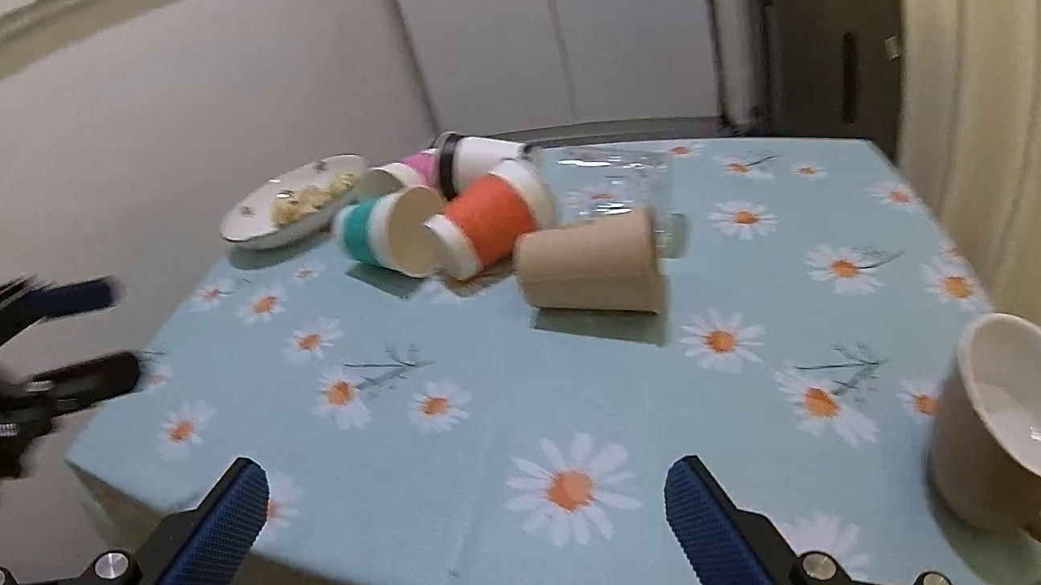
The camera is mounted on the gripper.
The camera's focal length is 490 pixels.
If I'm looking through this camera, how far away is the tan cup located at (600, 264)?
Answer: 28.3 cm, roughly.
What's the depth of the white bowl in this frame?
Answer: Depth: 60.4 cm.
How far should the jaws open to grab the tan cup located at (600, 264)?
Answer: Looks like 5.5 cm.
